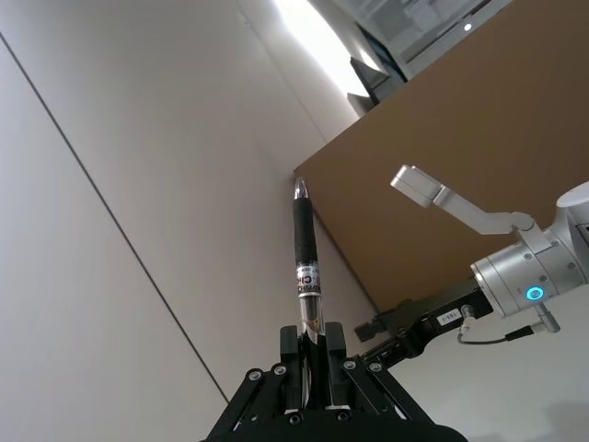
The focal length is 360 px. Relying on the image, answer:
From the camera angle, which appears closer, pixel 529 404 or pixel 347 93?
pixel 529 404

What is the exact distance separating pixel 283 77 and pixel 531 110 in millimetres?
861

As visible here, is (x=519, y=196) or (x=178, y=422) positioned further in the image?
(x=519, y=196)

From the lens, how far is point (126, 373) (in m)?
0.466

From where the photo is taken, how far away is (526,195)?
82.7 centimetres

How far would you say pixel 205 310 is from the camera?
0.609 metres

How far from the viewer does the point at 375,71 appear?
256.3 cm

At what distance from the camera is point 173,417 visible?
0.482m

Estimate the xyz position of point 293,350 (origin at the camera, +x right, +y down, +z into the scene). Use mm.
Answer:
(-1, 58, 157)

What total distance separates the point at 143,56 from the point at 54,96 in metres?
0.275

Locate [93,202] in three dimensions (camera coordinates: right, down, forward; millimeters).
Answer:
(-309, -21, 550)

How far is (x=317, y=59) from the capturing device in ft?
5.861

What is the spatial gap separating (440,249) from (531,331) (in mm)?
624

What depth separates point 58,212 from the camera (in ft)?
1.651

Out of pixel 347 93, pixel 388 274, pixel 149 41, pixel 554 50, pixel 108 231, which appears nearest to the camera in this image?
pixel 108 231

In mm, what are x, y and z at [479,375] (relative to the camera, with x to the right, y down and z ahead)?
(329, 287, 646)

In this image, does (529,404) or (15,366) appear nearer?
(15,366)

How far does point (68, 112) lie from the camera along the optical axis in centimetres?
58.9

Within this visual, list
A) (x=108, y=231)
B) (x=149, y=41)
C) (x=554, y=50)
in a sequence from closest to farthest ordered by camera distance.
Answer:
(x=108, y=231), (x=554, y=50), (x=149, y=41)

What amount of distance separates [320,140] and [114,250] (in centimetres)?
97.4

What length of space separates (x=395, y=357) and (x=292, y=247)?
1.872 feet

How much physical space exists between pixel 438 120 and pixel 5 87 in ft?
2.772

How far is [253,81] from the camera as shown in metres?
1.188
